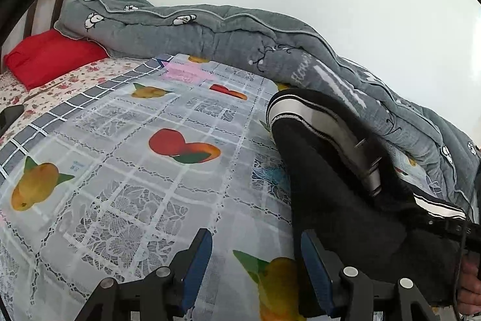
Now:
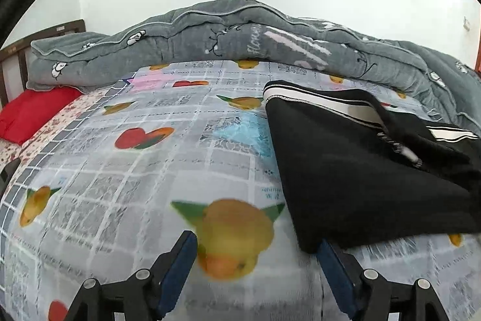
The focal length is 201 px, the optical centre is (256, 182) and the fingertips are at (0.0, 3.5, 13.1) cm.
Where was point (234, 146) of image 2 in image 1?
[283, 197]
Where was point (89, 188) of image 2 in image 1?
[117, 195]
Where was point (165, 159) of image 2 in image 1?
[217, 191]
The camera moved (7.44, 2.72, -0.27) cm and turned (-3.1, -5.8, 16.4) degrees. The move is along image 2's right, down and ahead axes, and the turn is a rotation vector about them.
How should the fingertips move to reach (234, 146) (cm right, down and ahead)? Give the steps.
Same point in image 1: (283, 197)
Lens distortion: small
Without the rotation = (283, 197) rotated by (3.1, 5.8, -16.4) degrees = (305, 175)
Parallax in x = 305 - 234 = 71 px
Pixels from centre = 305 - 256 = 49 px
Depth = (focal length × move right - pixels from centre × move ahead) / parallax = (201 × 7.44 - 49 × (-0.27)) / 71 = (1495.44 - (-13.23)) / 71 = 1508.67 / 71 = 21.2 cm
Right of the camera = (x - centre x) × depth / focal length = (234 - 256) × 21.2 / 201 = -2.3 cm
Down from the camera = (y - centre y) × depth / focal length = (146 - 182) × 21.2 / 201 = -3.8 cm
Offset = (right, down, depth) - fingertips = (-2.3, -3.8, 21.2) - (0.0, 3.5, 13.1) = (-2.3, -7.3, 8.1) cm
Would closing now pinch that exact spot? no
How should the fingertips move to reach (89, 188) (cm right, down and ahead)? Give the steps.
Same point in image 1: (117, 195)
Lens distortion: too large to triangulate
Estimated depth ≈ 15.0 cm
Right of the camera ≈ -16.7 cm
Down from the camera ≈ 0.6 cm
Offset = (right, down, depth) - fingertips = (-16.7, 0.6, 15.0) - (0.0, 3.5, 13.1) = (-16.7, -2.9, 1.9) cm
Would closing now pinch that exact spot? no
